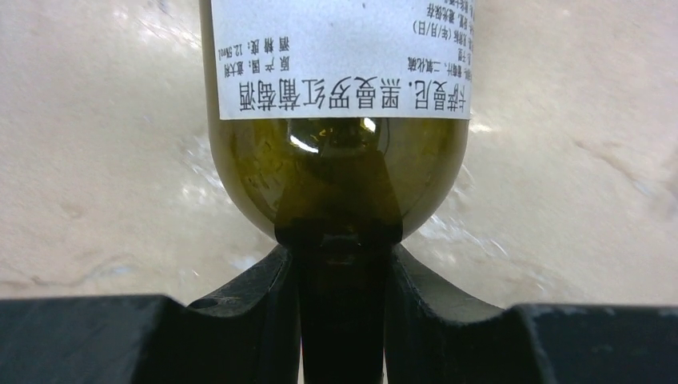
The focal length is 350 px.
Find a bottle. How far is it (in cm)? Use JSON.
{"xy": [337, 80], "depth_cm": 7.6}
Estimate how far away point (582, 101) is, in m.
0.146
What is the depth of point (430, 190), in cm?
9.4
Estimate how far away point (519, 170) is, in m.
0.152
